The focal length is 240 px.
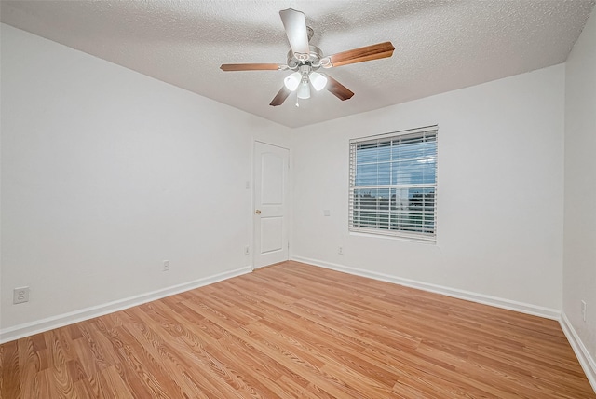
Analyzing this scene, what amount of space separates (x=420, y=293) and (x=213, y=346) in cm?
251

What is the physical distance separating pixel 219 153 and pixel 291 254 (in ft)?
7.65

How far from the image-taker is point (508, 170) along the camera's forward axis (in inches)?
103

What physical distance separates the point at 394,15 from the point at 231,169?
2.69m

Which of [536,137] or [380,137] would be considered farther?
[380,137]

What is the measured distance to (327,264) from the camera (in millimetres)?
4133

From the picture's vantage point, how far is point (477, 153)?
282 centimetres

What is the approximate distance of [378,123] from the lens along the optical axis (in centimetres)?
362

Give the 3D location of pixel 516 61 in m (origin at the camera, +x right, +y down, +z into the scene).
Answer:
(2.11, -1.34, 2.32)

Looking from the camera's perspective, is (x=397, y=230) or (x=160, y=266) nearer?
(x=160, y=266)

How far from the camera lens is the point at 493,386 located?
1521 millimetres

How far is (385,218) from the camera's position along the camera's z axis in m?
3.62

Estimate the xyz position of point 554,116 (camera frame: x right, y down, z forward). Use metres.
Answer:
(2.56, -0.83, 2.39)

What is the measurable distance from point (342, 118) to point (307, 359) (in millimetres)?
3438

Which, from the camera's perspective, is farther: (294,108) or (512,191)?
(294,108)

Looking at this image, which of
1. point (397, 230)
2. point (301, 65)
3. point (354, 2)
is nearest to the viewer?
point (354, 2)

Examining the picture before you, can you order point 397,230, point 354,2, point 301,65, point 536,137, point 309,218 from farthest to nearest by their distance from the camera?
point 309,218, point 397,230, point 536,137, point 301,65, point 354,2

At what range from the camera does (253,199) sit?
3955 mm

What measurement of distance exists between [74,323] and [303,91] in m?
3.02

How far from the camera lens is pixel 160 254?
9.42ft

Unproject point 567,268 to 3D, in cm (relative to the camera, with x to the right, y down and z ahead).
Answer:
(249, 64, 221)

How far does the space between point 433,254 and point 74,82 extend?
4.35 meters

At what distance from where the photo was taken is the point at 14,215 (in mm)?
1983
